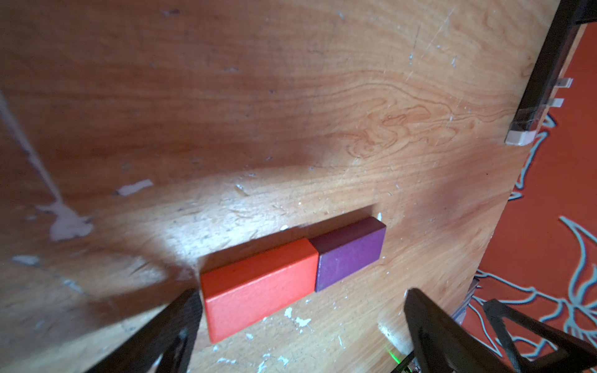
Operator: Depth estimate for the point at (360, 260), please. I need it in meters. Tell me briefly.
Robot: The estimated depth of the point at (360, 260) from the camera is 0.143 m.
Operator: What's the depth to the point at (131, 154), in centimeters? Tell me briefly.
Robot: The z-distance from the camera to the point at (131, 154) is 6.9 cm.
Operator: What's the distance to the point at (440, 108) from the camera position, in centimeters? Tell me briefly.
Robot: In camera coordinates, the point at (440, 108) has a depth of 16.1 cm.
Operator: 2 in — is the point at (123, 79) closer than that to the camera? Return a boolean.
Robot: False
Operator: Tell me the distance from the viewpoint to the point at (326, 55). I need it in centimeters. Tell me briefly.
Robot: The point at (326, 55) is at a depth of 9.5 cm.
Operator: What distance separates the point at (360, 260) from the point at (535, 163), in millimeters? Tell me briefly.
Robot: The straight-line distance between the point at (360, 260) and the point at (535, 163) is 502 mm.
